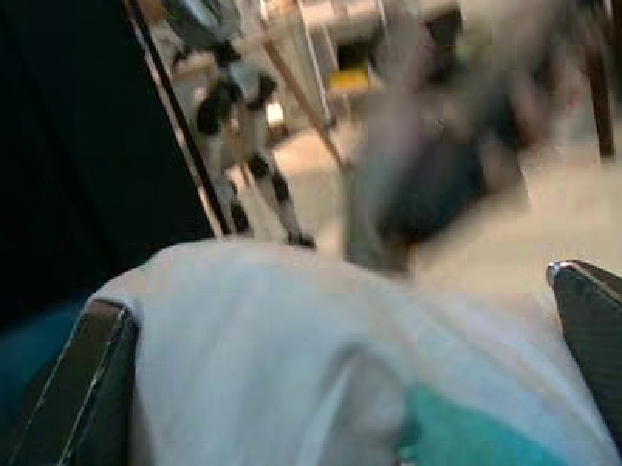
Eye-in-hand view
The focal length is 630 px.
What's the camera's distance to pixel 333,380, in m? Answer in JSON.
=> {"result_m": 0.073}
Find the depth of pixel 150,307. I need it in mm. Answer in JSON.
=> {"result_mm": 91}
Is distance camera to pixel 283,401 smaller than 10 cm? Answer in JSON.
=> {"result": true}
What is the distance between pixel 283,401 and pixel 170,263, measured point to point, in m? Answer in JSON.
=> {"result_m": 0.034}
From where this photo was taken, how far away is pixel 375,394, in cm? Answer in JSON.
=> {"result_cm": 7.4}
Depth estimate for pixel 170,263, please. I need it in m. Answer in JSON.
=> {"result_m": 0.098}
